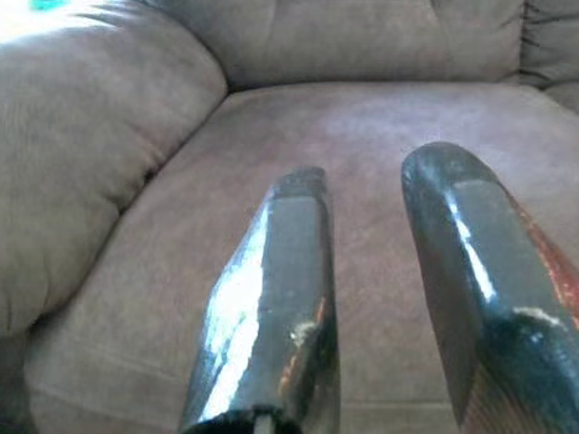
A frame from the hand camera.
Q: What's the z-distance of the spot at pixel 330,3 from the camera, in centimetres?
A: Approximately 69.2 cm.
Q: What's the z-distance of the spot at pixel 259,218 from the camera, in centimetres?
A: Approximately 7.4 cm.
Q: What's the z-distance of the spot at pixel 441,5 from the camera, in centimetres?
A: Approximately 68.9 cm.
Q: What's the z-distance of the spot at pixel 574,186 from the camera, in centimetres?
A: Approximately 42.5 cm.
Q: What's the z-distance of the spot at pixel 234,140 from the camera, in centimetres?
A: Approximately 54.2 cm.
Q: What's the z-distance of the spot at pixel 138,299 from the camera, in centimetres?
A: Approximately 38.4 cm.
